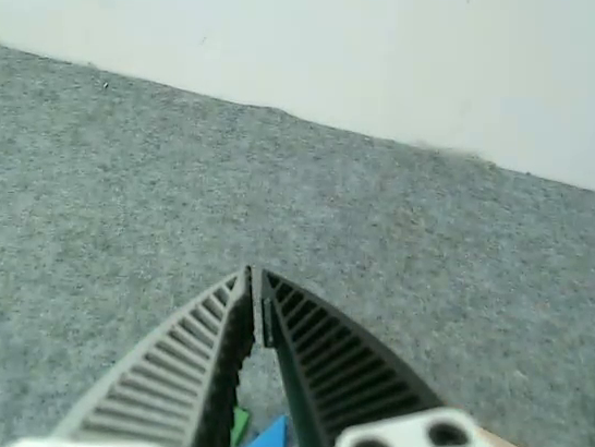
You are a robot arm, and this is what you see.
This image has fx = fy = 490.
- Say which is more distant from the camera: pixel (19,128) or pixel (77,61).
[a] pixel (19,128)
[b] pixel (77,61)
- b
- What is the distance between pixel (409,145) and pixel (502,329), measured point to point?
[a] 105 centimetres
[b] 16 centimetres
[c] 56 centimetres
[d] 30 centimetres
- b
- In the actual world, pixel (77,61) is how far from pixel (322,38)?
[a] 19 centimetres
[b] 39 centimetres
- a
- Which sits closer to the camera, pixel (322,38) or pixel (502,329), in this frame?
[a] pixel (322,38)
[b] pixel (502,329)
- b
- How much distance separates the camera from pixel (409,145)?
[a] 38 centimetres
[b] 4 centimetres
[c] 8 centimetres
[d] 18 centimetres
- a
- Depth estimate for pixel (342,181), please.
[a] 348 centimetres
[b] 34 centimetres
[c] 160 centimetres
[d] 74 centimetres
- b
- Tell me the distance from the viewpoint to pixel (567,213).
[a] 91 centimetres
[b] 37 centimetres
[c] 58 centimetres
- b
